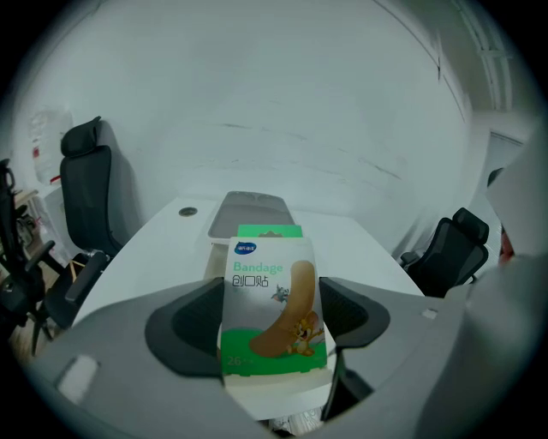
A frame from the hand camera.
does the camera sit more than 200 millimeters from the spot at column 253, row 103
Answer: yes
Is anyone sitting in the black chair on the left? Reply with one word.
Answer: No
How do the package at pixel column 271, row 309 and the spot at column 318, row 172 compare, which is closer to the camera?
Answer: the package at pixel column 271, row 309
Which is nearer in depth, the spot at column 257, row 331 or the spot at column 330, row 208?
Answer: the spot at column 257, row 331
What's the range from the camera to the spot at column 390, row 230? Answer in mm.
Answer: approx. 828 millimeters
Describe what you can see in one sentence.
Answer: A green-and-white box of bandages with a cartoon mouse on it is held up at my gripper, above a white table with a shallow container on it and black office chairs on either side.
